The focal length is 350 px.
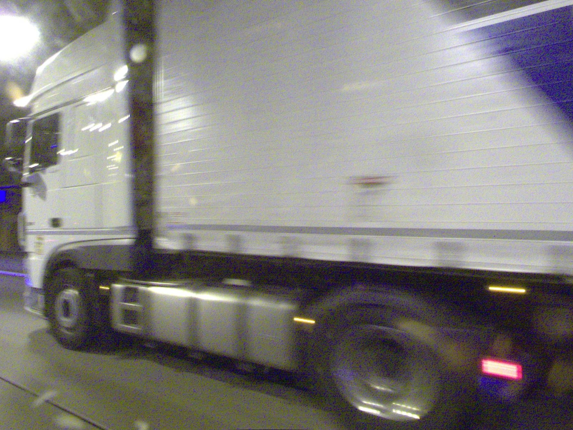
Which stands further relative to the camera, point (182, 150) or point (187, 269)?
point (182, 150)

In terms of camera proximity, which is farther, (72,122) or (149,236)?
(72,122)

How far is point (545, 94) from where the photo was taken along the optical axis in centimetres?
195

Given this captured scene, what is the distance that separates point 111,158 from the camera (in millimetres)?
3803

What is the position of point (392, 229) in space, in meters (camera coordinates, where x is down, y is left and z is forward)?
(0.09, -0.65, 2.22)

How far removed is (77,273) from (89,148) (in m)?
1.46

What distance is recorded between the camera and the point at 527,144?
6.50 feet

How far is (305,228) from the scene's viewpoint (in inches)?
97.8

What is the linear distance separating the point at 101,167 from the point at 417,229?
341 cm

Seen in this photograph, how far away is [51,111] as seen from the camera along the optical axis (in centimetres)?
404

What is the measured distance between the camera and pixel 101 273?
4.20 m

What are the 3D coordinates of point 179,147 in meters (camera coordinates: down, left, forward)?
(-0.61, 1.01, 3.29)

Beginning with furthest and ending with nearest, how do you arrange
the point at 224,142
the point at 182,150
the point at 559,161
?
the point at 182,150 → the point at 224,142 → the point at 559,161

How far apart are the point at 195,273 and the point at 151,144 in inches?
52.2

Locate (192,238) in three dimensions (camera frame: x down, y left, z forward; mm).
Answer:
(235, 987, 3640)

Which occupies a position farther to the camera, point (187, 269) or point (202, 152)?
point (202, 152)

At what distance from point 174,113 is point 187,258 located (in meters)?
1.32

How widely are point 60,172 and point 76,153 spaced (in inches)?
16.1

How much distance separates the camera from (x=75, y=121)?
174 inches

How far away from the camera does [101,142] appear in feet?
12.8

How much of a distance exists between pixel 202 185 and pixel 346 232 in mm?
2243

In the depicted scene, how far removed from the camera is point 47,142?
407cm

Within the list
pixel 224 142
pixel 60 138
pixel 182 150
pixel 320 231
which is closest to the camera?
pixel 320 231
